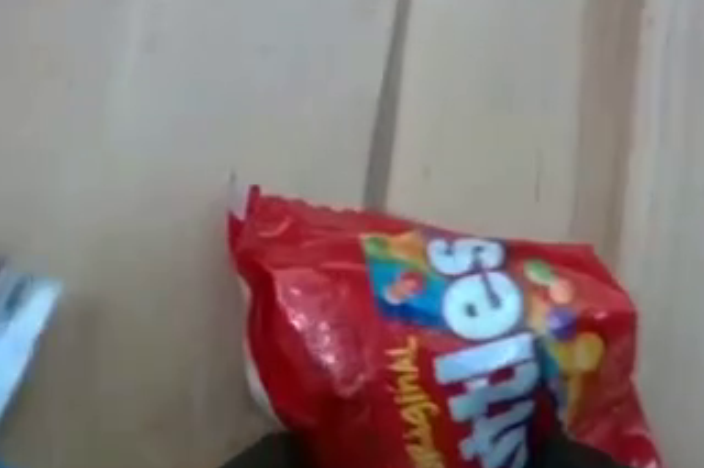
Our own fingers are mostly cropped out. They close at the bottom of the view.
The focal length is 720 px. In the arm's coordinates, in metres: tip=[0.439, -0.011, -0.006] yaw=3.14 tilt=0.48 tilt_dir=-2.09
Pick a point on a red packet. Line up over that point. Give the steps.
Red packet: pixel (443, 341)
Going straight down, the gripper lands at: (419, 464)
Error right in the image ≈ -0.003 m
Error up in the image ≈ 0.017 m
Image right, in the arm's axes = (cos(yaw), sin(yaw)) = (cos(3.14), sin(3.14)) = (-1.000, 0.002)
Image up, in the arm's axes = (-sin(yaw), cos(yaw)) = (-0.002, -1.000)
Move = error right * image right + error up * image up = -0.003 * (-1.000, 0.002) + 0.017 * (-0.002, -1.000) = (0.003, -0.017) m
Goal = tip + move = (0.439, -0.011) + (0.003, -0.017) = (0.442, -0.028) m
Length of the move = sqrt(0.003^2 + (-0.017)^2) = 0.017 m
Lined up before the move (within 0.02 m)? 0.017 < 0.02, so yes
